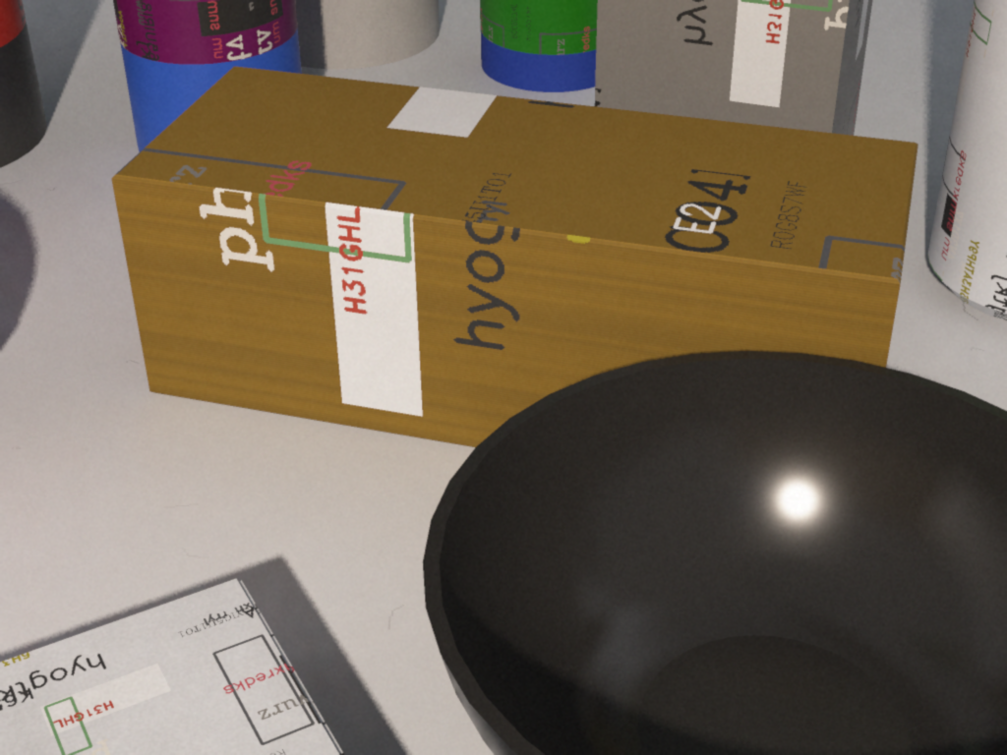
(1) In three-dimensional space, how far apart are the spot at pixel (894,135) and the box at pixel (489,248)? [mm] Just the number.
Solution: 238
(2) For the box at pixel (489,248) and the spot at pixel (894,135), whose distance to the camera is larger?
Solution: spot at pixel (894,135)
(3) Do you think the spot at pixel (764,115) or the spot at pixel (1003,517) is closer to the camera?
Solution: spot at pixel (1003,517)
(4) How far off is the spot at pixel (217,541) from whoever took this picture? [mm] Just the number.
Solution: 344
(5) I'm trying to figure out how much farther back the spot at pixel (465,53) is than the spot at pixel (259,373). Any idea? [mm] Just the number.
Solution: 205
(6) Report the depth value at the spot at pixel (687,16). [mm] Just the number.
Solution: 424
